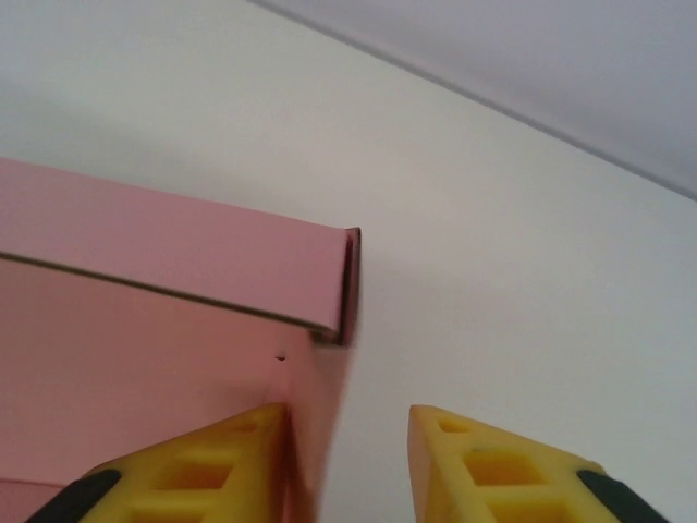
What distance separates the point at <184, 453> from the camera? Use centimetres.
7.0 centimetres from the camera.

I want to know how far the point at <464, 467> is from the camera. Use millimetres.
The point at <464, 467> sits about 66 millimetres away.

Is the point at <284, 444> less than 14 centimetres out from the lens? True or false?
true

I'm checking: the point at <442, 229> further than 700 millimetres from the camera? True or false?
false

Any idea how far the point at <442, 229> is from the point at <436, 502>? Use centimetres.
Roughly 28.2 centimetres in a straight line.

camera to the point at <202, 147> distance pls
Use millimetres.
That's 320 millimetres.

